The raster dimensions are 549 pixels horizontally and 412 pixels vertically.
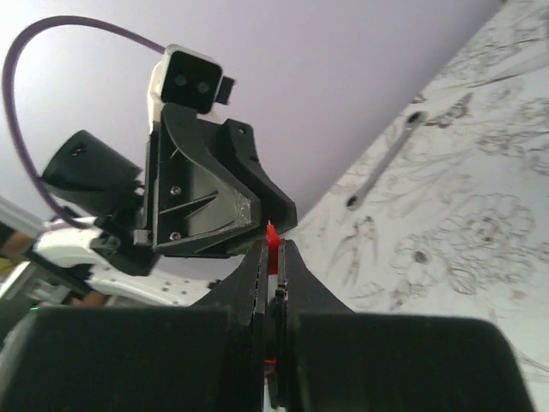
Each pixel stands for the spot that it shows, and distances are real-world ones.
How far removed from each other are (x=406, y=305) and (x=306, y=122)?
448 millimetres

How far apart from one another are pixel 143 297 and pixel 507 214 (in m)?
0.485

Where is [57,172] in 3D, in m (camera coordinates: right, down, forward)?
(-0.171, -0.028, 0.260)

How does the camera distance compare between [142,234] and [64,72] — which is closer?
[142,234]

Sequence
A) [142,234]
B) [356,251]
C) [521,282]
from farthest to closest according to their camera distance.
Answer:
[356,251] > [521,282] > [142,234]

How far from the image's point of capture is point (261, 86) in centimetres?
69.2

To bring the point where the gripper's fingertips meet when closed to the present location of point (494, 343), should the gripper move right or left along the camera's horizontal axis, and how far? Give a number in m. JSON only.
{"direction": "right", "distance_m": 0.027}

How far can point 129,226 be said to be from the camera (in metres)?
0.312

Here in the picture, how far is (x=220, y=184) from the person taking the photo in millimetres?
183

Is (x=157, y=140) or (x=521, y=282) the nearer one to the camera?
(x=157, y=140)

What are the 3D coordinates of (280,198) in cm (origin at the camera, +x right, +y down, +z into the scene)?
(0.1, -0.5, 17.5)

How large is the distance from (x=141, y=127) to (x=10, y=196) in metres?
0.357

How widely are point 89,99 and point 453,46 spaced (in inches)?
29.57

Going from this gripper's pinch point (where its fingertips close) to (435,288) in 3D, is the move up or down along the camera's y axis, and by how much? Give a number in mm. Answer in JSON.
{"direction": "down", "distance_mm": 79}

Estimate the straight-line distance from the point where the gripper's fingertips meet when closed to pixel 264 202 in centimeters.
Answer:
3.9

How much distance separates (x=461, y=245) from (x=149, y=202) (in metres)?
0.366

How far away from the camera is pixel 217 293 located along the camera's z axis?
0.282 ft

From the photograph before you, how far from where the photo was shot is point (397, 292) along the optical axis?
44.4 centimetres

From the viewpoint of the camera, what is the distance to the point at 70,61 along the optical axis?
2.072 feet

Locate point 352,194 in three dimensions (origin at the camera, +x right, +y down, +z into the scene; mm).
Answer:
(150, -27, 674)

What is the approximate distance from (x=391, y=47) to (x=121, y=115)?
571 millimetres

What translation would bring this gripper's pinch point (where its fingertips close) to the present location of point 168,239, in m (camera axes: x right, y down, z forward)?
(-0.059, 0.001, 0.053)

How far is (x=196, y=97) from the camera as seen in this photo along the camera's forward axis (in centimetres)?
26.3

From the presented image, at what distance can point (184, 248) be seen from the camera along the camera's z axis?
0.195 m

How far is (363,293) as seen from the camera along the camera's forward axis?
19.20 inches

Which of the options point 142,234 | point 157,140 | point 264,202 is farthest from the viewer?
point 157,140
